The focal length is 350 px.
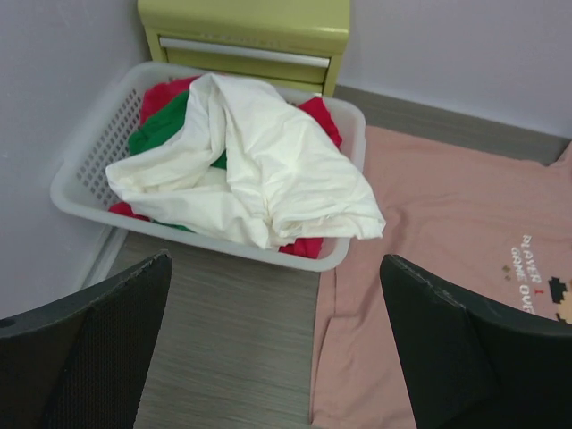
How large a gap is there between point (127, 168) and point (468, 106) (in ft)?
2.055

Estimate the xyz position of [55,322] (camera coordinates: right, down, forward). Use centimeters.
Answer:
(-5.1, 2.3, 7.7)

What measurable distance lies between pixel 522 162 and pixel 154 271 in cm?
68.5

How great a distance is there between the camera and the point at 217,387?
40.0cm

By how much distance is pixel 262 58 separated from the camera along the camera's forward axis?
499mm

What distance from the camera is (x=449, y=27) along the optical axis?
56.0 centimetres

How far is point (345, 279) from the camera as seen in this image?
0.479 meters

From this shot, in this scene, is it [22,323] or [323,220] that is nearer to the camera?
[22,323]

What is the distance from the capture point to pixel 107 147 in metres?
0.471

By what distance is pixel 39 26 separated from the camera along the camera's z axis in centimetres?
34.8

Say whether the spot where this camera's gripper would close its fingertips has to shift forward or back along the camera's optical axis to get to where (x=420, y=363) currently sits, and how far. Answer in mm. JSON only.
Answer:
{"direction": "back", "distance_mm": 40}

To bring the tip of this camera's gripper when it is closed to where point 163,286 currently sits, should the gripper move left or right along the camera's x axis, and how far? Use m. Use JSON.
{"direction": "left", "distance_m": 0.046}

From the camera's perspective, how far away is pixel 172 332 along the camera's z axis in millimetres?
424

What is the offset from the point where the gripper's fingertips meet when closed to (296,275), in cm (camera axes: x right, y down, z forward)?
(1.6, 6.2, 32.6)

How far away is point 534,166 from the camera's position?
24.17 inches

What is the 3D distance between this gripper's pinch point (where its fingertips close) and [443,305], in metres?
0.072

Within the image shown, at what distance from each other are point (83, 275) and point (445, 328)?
489 mm

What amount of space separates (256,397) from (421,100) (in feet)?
1.966

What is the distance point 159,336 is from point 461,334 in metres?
0.406

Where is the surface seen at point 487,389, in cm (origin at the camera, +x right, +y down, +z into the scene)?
(4.3, 3.7, 7.4)

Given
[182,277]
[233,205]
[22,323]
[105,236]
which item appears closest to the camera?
[22,323]

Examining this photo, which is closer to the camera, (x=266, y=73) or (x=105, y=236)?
(x=105, y=236)

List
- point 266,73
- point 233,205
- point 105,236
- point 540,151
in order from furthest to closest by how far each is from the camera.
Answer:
1. point 540,151
2. point 266,73
3. point 105,236
4. point 233,205

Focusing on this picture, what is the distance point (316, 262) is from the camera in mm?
374

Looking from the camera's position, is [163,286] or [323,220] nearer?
[163,286]

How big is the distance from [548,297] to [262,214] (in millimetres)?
432

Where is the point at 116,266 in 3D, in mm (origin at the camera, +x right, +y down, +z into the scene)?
(-225, 66, 461)
